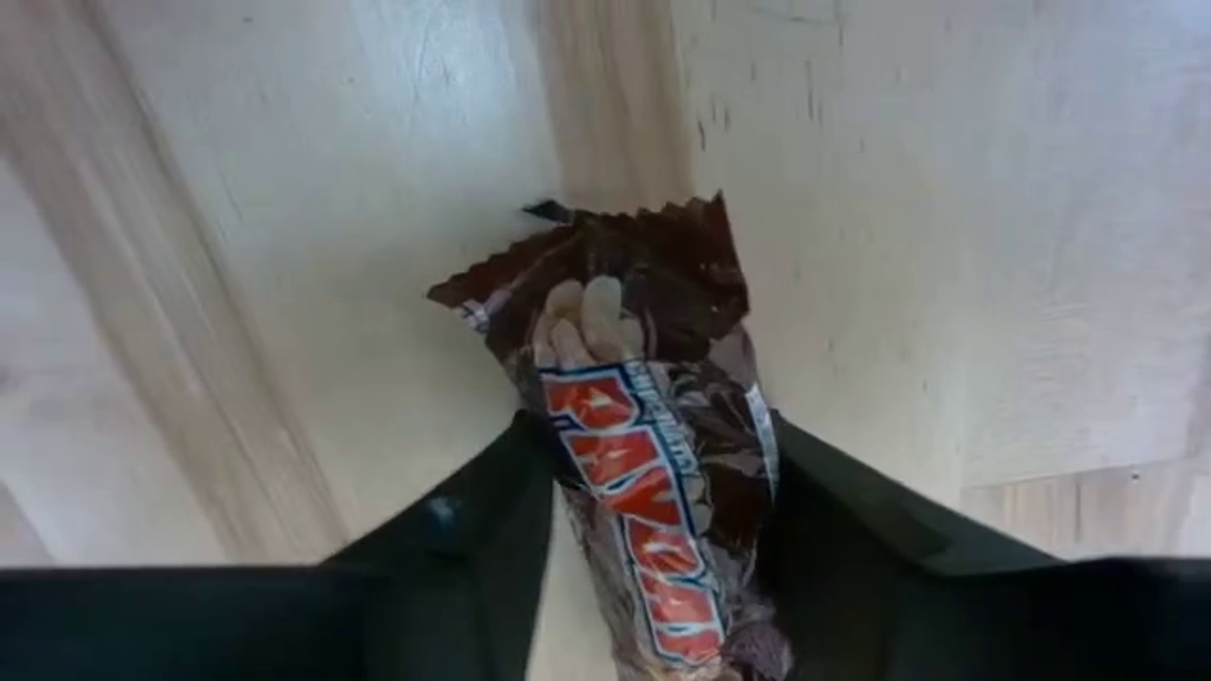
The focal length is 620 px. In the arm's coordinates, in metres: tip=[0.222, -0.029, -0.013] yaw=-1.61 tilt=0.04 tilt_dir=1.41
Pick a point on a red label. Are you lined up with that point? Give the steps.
Red label: pixel (651, 445)
Where the gripper would land: (662, 443)
Gap right in the image: about -0.004 m
Gap up in the image: about 0.013 m
Image right, in the arm's axes = (cos(yaw), sin(yaw)) = (cos(-1.61), sin(-1.61)) = (-0.039, -0.999)
Image up, in the arm's axes = (-sin(yaw), cos(yaw)) = (0.999, -0.039)
Move = gap right * image right + gap up * image up = -0.004 * (-0.039, -0.999) + 0.013 * (0.999, -0.039) = (0.013, 0.003) m
Goal = tip + move = (0.222, -0.029) + (0.013, 0.003) = (0.235, -0.026) m
Length of the move = sqrt(0.013^2 + 0.003^2) = 0.013 m
Lined up (within 0.02 m)? 0.013 < 0.02, so yes
